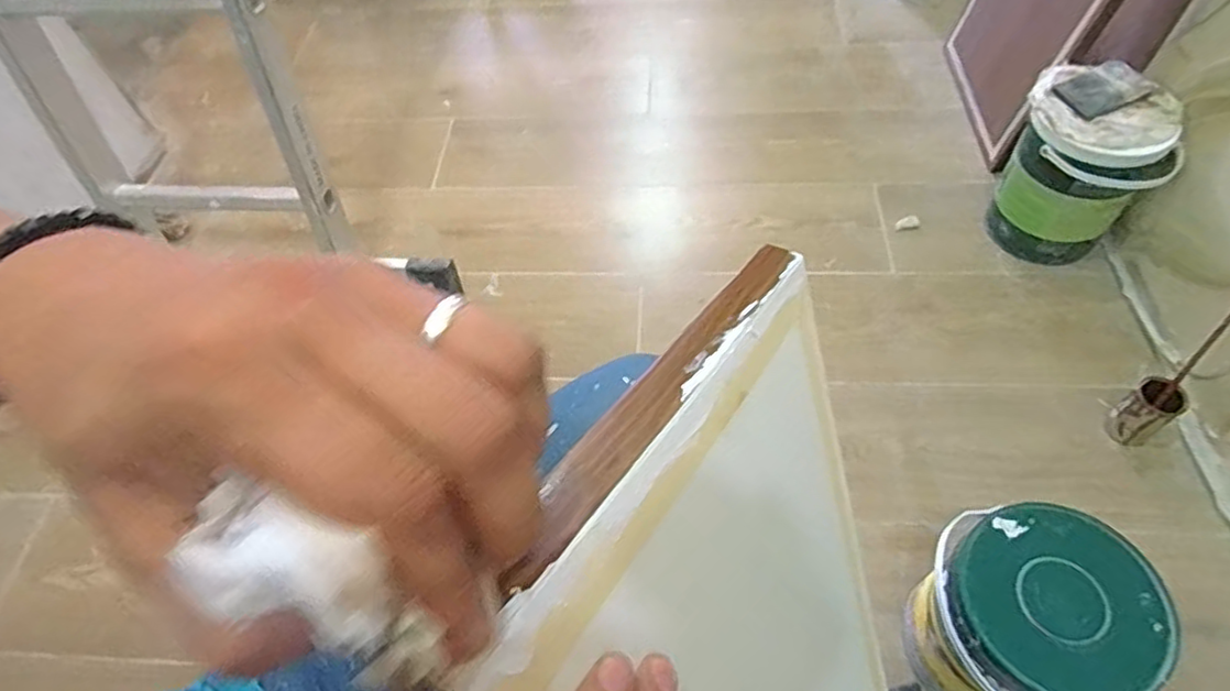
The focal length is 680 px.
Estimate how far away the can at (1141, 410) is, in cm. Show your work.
Opposite edges: (1111, 439), (1179, 385)
Real size ≈ 10.9 cm
Size in the image = √((1179 - 1111)² + (439 - 385)²) = 87 px
Depth = focal length × real size / size in the image = 680 × 10.9 / 87 = 85.2 cm
